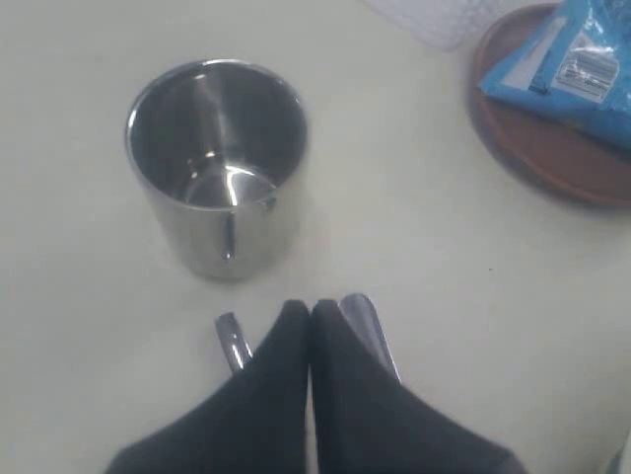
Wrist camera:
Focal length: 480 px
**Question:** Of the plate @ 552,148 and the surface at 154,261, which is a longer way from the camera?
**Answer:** plate @ 552,148

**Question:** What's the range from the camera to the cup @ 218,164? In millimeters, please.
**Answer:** 236

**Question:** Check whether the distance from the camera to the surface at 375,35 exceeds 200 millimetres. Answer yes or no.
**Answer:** yes

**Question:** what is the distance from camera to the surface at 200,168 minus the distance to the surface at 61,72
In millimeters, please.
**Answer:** -53

